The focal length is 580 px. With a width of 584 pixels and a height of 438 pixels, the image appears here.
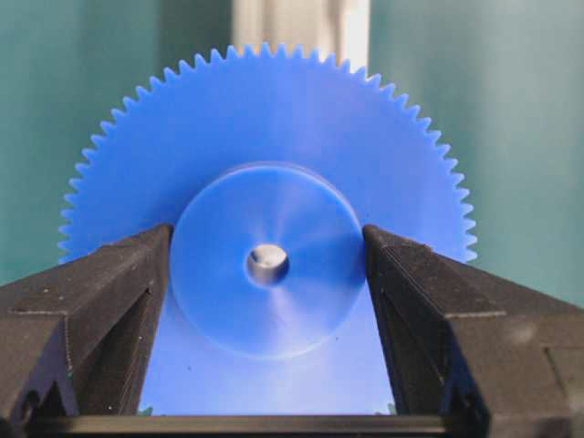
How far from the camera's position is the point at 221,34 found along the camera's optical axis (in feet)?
0.94

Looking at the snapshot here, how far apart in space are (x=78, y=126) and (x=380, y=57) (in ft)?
0.50

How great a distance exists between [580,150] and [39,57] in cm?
26.0

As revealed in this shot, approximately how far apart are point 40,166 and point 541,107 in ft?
0.79

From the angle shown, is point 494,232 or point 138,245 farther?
point 494,232

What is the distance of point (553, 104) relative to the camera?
0.27m

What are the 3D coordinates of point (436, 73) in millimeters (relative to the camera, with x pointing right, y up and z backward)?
(73, 67, -272)

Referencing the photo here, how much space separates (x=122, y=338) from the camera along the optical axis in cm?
13.4

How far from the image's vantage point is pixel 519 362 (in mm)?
88

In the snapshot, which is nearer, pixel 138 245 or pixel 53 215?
pixel 138 245

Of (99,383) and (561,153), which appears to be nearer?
(99,383)

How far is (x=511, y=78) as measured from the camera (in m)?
0.27

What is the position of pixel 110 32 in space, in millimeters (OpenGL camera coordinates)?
(-84, 90, -286)

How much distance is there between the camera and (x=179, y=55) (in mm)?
288

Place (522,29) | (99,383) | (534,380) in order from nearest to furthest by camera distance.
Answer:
(534,380) < (99,383) < (522,29)

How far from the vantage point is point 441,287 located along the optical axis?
10.9 cm

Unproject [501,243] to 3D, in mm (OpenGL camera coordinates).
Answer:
(102, -13, -268)

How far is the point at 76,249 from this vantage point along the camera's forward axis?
174mm

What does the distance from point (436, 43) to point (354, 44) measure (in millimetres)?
61

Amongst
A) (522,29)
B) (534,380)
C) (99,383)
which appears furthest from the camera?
(522,29)

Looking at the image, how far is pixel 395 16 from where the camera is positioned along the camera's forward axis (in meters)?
0.27

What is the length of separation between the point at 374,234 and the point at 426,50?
0.15 meters

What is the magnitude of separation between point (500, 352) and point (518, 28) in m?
0.22
